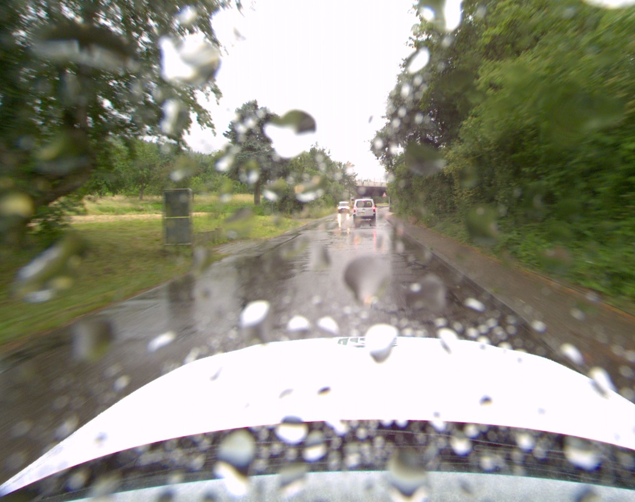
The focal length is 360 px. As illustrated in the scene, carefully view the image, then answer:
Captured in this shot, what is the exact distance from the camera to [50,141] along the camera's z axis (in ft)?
35.2

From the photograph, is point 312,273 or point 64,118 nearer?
point 312,273

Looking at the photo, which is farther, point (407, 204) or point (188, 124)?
point (407, 204)

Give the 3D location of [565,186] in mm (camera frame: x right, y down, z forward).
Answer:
(4615, -1141, 6102)

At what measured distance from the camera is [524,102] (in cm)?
559

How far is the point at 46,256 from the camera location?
8688 mm

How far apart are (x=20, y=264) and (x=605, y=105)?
1062 cm

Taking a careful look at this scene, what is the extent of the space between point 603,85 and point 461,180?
854 cm

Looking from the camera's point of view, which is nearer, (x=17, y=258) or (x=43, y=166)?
(x=17, y=258)

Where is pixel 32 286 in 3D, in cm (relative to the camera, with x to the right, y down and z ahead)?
(-500, 56, 730)

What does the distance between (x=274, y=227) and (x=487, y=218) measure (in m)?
14.1

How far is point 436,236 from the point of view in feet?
44.1

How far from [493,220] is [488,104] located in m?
4.67

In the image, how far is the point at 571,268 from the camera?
5.32 metres

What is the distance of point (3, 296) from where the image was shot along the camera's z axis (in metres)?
6.74

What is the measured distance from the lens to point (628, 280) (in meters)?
4.29

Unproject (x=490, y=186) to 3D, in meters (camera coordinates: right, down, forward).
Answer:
(5.13, -1.86, 9.98)

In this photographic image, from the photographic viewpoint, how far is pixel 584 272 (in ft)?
16.3

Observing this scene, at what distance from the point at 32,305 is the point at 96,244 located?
13.6 feet

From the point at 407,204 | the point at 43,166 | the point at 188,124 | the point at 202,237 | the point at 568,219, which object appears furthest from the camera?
the point at 407,204

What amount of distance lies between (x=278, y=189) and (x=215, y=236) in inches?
857

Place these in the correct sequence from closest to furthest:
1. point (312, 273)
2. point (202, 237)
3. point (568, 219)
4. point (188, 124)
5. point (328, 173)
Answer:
point (568, 219) < point (312, 273) < point (188, 124) < point (202, 237) < point (328, 173)

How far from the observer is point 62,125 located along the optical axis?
10.6 m
